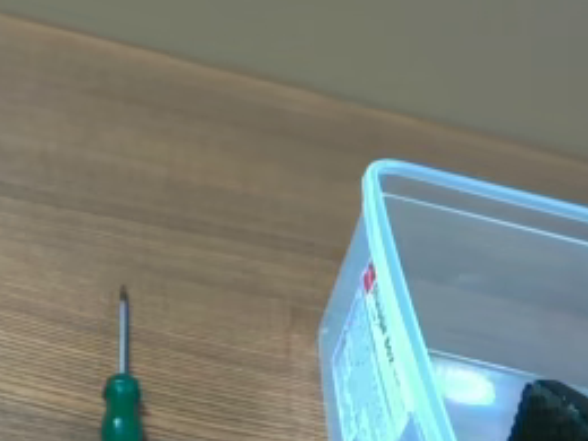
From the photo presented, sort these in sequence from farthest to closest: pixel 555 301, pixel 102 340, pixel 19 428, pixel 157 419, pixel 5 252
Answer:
pixel 555 301 → pixel 5 252 → pixel 102 340 → pixel 157 419 → pixel 19 428

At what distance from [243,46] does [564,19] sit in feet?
0.831

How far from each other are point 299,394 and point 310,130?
0.265m

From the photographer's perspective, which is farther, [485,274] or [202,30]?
[202,30]

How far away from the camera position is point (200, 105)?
543mm

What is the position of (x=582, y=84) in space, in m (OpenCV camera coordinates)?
(0.234, -0.113, 0.642)

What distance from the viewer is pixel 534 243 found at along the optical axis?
0.366 m

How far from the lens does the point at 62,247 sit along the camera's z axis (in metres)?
0.367

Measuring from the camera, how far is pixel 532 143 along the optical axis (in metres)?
0.674

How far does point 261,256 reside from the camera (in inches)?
16.48

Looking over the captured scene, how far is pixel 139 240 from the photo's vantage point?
1.288 ft

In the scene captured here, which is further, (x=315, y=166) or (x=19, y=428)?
(x=315, y=166)

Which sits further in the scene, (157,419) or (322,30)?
(322,30)

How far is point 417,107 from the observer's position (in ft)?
2.114

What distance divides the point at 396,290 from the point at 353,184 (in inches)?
10.34

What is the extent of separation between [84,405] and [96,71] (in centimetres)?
30.8

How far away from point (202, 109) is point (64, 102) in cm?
10.4

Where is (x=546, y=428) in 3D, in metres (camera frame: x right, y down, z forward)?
(0.029, 0.025, 0.096)

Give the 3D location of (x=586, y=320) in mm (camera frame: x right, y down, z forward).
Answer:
(140, 47, 391)

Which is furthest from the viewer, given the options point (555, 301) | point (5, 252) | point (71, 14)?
point (71, 14)

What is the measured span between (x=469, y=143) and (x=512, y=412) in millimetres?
305

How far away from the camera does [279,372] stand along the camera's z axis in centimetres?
35.3

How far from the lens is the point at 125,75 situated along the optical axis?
0.541 meters
